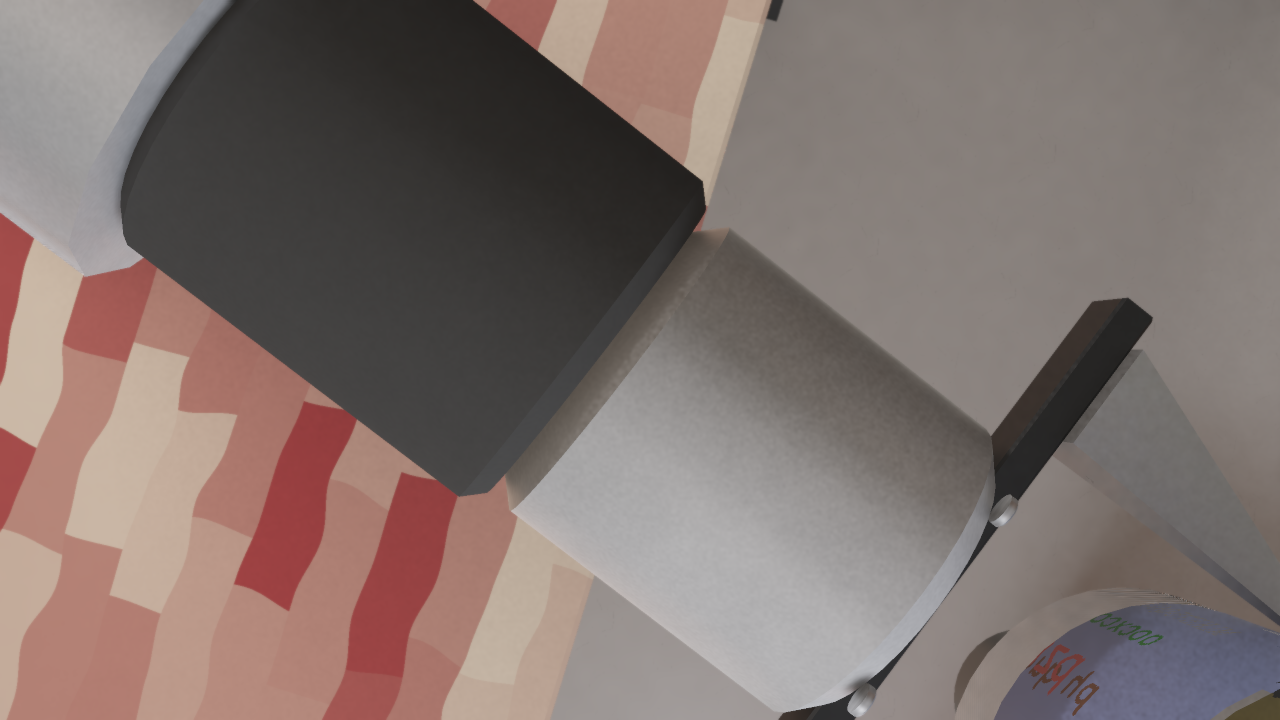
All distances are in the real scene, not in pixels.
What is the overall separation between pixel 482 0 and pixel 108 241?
386 millimetres

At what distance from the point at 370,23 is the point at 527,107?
0.93 inches

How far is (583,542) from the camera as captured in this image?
20.3cm

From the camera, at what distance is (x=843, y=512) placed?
0.193 meters

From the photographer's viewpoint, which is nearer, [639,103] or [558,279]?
[558,279]

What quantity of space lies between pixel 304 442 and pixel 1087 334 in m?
0.395

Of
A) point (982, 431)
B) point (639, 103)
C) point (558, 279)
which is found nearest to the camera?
point (558, 279)

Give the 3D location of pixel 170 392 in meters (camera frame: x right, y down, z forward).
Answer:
(-0.186, 0.013, 0.560)

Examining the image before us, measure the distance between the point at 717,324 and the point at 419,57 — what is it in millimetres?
54

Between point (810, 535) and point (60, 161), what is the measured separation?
0.111 meters

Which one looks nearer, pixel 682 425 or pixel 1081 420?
pixel 682 425

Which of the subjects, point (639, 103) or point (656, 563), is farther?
point (639, 103)

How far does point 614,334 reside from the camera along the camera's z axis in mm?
190

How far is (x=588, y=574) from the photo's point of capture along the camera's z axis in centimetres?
55.5

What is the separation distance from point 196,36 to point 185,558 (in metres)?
0.409

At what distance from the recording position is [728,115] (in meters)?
0.569

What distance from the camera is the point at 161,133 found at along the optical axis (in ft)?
0.610

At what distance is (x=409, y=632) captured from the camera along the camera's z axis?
1.815 ft

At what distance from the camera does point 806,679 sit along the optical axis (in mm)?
201

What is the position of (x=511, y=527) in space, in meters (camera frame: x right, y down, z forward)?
(-0.051, 0.066, 0.557)

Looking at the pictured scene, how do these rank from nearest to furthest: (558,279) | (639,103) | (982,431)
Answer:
(558,279) → (982,431) → (639,103)

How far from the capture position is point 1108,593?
25.5 centimetres

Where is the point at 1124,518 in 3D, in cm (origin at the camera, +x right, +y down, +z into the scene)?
(51.0, 16.7, 148.5)
